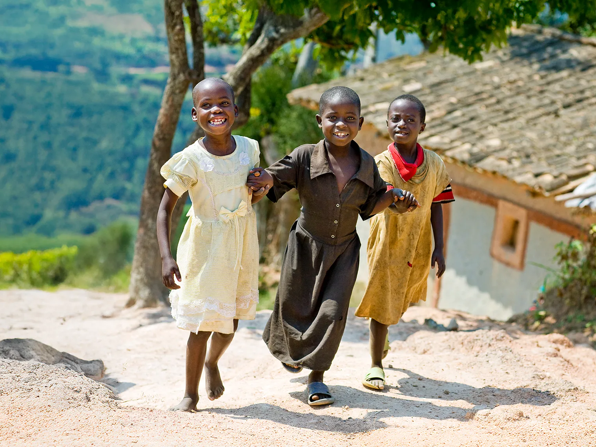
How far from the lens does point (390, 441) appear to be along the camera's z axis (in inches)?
120

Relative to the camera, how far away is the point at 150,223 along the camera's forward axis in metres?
6.78

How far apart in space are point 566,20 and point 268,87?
6666 millimetres

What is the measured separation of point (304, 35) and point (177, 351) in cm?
319

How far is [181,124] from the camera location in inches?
862

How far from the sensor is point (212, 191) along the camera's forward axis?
10.6 feet

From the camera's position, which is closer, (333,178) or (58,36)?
(333,178)

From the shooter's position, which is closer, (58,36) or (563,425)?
(563,425)

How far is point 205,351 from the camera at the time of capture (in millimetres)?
3367

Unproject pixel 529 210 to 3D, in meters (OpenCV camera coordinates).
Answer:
(2.62, -0.15, 7.73)

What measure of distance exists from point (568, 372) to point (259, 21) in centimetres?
430

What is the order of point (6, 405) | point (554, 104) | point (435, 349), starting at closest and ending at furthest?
point (6, 405), point (435, 349), point (554, 104)

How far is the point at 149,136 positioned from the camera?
70.9 ft

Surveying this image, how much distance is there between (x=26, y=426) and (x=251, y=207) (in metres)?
1.40

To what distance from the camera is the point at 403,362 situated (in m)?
4.39

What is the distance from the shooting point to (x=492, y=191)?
27.3 feet

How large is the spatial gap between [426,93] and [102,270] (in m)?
7.35

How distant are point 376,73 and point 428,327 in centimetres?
587

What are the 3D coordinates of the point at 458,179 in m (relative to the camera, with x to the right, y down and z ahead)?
(2.07, -0.57, 8.84)

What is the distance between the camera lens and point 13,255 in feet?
34.1

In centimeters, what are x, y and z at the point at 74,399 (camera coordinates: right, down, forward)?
(-105, 83, 324)

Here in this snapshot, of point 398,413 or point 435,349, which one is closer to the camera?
point 398,413

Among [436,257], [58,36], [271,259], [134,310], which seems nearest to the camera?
[436,257]
